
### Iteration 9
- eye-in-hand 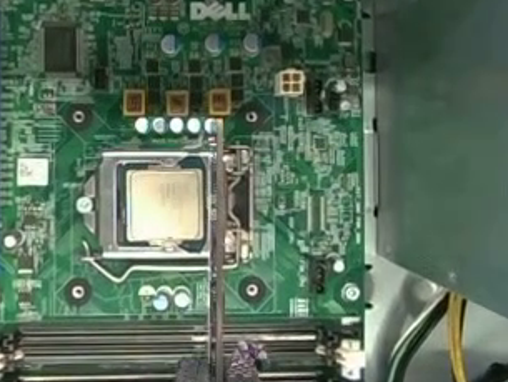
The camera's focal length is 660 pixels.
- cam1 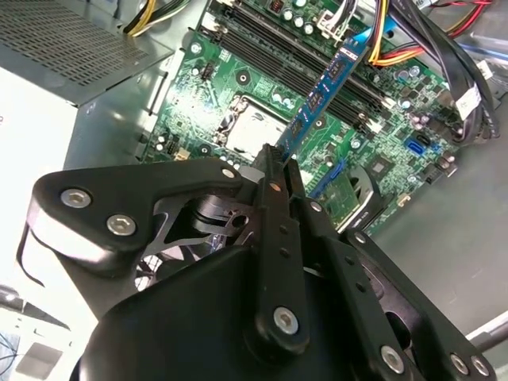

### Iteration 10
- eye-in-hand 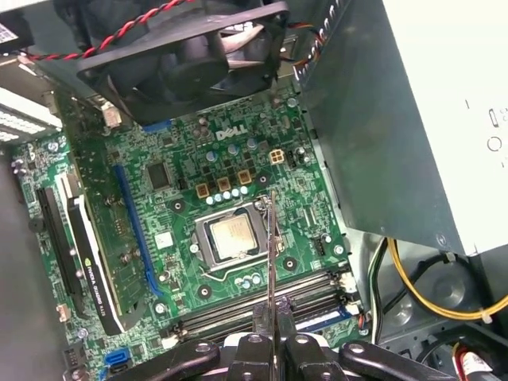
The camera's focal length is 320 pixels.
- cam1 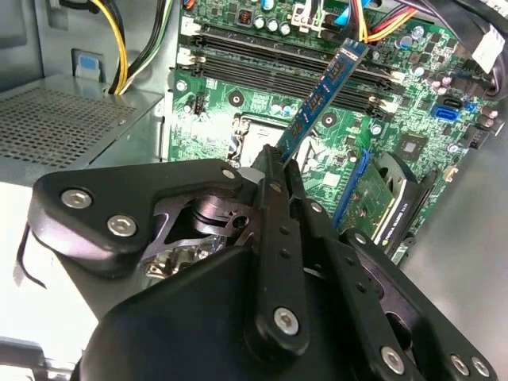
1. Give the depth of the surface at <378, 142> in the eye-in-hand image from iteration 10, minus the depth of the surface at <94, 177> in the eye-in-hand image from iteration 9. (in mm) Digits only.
-105
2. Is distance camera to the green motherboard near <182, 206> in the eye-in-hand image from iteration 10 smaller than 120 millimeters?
Nope
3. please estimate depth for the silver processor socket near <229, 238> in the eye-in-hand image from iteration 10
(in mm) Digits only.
259
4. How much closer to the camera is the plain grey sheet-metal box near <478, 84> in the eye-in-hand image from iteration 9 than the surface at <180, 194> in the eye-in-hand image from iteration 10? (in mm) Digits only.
52
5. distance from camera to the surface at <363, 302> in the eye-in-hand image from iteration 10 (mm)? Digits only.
273
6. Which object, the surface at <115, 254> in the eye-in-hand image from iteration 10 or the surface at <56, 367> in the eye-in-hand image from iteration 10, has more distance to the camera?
surface at <56, 367> in the eye-in-hand image from iteration 10
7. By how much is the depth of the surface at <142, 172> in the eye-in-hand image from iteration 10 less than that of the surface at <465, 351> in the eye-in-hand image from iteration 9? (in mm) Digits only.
58
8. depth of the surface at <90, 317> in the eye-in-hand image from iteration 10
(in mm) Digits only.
256
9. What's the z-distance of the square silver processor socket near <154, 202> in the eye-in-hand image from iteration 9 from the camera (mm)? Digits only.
280
